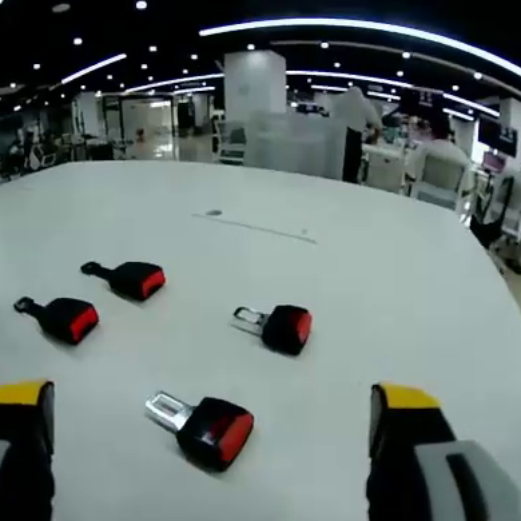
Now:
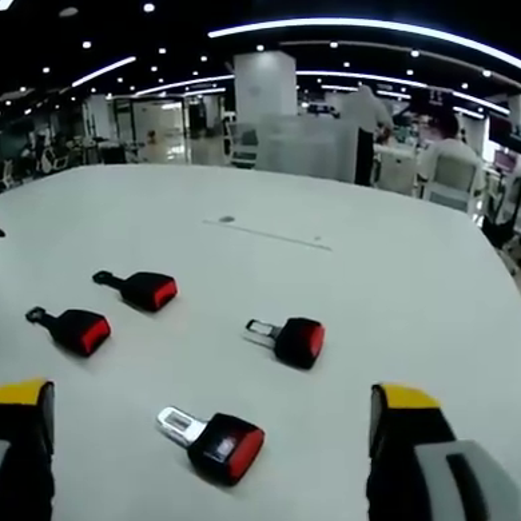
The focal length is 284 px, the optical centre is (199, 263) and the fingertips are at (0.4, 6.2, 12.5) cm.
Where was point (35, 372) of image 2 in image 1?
[24, 361]
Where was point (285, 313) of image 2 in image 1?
[273, 301]
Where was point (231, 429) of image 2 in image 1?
[221, 413]
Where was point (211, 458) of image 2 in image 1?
[202, 442]
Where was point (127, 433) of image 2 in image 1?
[116, 420]
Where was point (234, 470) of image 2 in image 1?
[225, 455]
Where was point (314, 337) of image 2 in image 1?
[301, 324]
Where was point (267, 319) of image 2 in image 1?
[255, 308]
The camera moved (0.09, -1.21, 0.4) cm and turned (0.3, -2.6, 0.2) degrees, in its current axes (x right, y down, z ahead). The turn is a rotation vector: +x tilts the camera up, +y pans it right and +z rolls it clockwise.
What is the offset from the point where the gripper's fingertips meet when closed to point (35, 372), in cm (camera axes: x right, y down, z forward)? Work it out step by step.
Same point in image 1: (24, 361)
Lens distortion: too large to triangulate
Estimated depth ≈ 27.1 cm
Right of the camera ≈ -19.0 cm
Down from the camera ≈ 12.5 cm
From the fingertips = (right, down, depth) − fingertips = (-19.0, 12.5, 27.1) − (0.4, 6.2, 12.5) = (-19.4, 6.3, 14.6) cm
Would closing now pinch that exact spot? no
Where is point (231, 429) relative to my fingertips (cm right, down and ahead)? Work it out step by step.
Same point in image 1: (221, 413)
Lens distortion: too large to triangulate
Estimated depth ≈ 18.5 cm
Right of the camera ≈ 2.4 cm
Down from the camera ≈ 12.4 cm
From the fingertips = (right, down, depth) − fingertips = (2.4, 12.4, 18.5) − (0.4, 6.2, 12.5) = (2.0, 6.2, 6.0) cm
Would closing now pinch that exact spot? no
